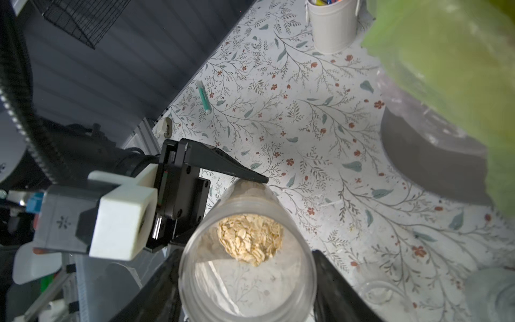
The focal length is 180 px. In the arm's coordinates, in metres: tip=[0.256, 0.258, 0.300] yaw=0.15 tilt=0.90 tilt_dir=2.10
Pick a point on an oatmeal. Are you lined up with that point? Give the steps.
Oatmeal: at (251, 240)
Where the gripper would land if it went straight down: (276, 252)
Gap right in the image ~ -0.018 m
Gap up in the image ~ 0.007 m
Image right, in the arm's axes = (cos(yaw), sin(yaw)) = (cos(0.15), sin(0.15)) = (0.989, 0.149)
Image up, in the arm's axes = (-sin(yaw), cos(yaw)) = (-0.149, 0.989)
Move = gap right * image right + gap up * image up = -0.018 * (0.989, 0.149) + 0.007 * (-0.149, 0.989) = (-0.019, 0.004) m
Target = tip + move = (0.256, 0.258) + (-0.019, 0.004) = (0.237, 0.262) m
Length of the move = sqrt((-0.019)**2 + 0.004**2) = 0.019 m
Lined up (within 0.02 m)? 0.019 < 0.02, so yes
